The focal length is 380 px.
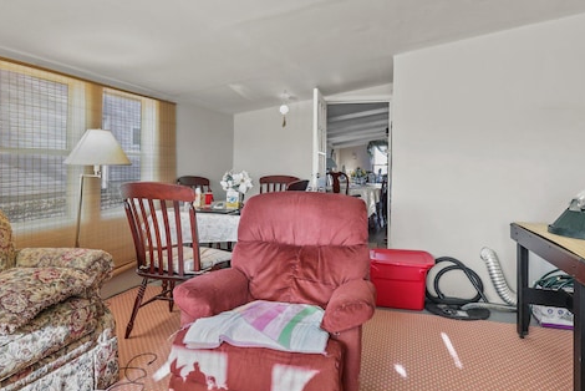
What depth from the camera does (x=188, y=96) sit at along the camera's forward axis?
4711 mm

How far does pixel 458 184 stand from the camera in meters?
3.36

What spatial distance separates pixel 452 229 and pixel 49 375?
10.1 ft

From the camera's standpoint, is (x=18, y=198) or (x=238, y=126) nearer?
(x=18, y=198)

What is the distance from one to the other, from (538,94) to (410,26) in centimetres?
123

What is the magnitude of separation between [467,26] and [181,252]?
2.83m

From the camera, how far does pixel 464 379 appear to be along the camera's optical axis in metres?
2.00

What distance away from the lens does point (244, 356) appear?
147 centimetres

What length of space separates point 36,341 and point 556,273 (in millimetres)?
3482

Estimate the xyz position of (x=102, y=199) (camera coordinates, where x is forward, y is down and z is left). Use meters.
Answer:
(3.93, 0.05, 1.88)

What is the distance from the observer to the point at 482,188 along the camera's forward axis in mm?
3262

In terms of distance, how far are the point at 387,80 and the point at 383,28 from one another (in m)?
1.69

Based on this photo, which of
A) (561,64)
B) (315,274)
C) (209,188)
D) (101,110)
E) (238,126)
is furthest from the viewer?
(238,126)

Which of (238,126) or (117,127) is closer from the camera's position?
(117,127)

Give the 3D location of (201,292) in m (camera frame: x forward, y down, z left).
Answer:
(1.71, 0.43, 0.40)

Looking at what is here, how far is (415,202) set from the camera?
3559 mm

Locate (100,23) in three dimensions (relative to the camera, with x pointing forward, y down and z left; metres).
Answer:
(2.51, -1.10, 1.22)

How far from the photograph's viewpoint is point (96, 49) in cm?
297

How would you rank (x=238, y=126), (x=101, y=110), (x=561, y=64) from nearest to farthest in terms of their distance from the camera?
(x=561, y=64) < (x=101, y=110) < (x=238, y=126)

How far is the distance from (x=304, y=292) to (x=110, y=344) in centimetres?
102

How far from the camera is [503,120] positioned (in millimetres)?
3170

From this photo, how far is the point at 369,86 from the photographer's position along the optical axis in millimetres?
4932

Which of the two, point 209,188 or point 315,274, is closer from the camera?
point 315,274
